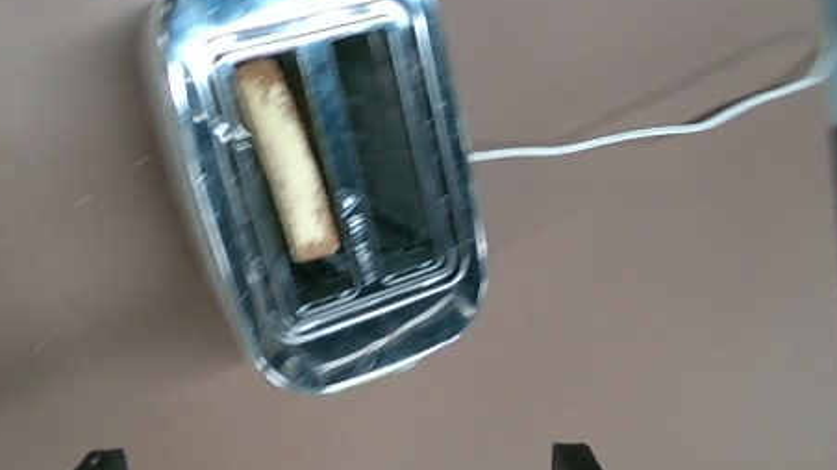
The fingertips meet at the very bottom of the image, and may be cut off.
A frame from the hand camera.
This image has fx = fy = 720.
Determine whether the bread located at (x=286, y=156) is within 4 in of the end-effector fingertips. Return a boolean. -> False
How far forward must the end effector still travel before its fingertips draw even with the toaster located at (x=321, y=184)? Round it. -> Approximately 23 cm.
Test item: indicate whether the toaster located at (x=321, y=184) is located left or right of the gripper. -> Looks like left.
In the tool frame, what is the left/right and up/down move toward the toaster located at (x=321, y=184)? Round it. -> Move the gripper 2 cm left and 4 cm up.
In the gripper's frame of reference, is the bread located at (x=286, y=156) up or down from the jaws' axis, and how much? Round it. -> In the end effector's frame, the vertical correction needed to align with the bread located at (x=286, y=156) is 6 cm up.
